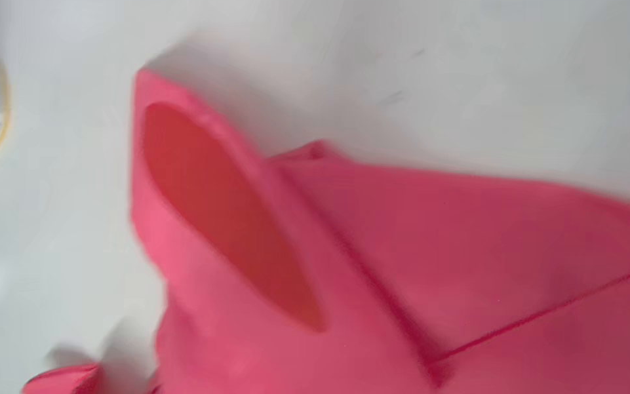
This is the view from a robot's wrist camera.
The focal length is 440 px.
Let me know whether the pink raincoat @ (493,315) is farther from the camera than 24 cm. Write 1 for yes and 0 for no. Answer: 0
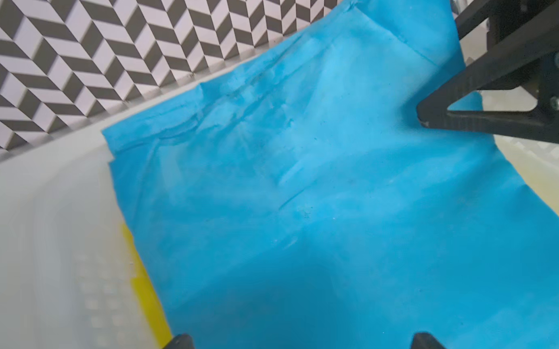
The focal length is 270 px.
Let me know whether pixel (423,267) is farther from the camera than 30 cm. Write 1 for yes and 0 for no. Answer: 0
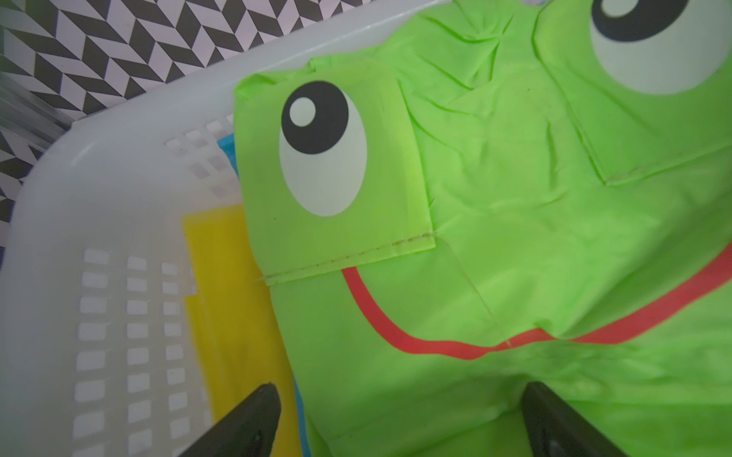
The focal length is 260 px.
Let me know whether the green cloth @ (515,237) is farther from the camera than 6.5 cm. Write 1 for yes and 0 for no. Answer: 1
